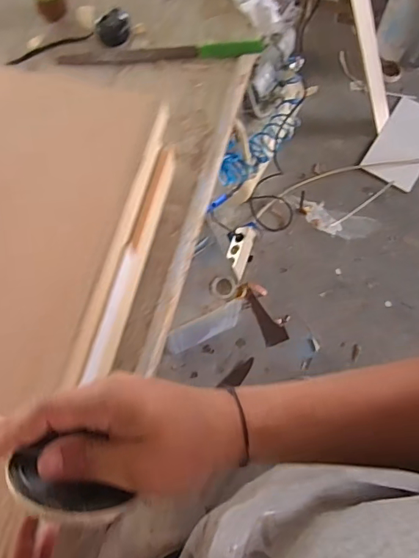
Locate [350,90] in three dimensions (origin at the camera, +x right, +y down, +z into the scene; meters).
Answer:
(0.538, -0.720, 1.693)

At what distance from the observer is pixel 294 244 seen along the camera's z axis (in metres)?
1.494

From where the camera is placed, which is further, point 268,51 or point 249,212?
point 249,212

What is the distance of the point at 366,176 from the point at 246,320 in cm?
66.6

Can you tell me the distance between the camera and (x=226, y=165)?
124.3 centimetres

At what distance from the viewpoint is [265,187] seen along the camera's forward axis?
153.5 cm

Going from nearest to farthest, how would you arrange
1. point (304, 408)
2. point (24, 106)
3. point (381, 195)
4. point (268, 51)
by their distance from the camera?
point (304, 408) < point (24, 106) < point (268, 51) < point (381, 195)

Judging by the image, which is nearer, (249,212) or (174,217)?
(174,217)

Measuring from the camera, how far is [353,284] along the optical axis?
1.486 meters

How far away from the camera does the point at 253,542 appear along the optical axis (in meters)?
0.321

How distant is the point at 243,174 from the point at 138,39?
559mm

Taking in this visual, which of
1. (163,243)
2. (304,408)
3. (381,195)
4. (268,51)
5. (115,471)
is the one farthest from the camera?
(381,195)

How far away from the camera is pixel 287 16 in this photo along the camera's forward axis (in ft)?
4.027

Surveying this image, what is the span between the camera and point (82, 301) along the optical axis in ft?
1.474

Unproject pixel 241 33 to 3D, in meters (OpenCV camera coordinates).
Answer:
(0.058, -0.438, 0.774)

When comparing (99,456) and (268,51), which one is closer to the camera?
(99,456)

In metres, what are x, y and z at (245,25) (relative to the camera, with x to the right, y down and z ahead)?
(0.066, -0.455, 0.775)

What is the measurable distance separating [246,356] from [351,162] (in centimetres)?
77.2

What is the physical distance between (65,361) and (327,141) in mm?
1416

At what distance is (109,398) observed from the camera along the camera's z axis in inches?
10.73

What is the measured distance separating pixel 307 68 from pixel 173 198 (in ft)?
4.285

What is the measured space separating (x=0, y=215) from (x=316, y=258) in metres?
1.158

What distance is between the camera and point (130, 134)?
0.489 m
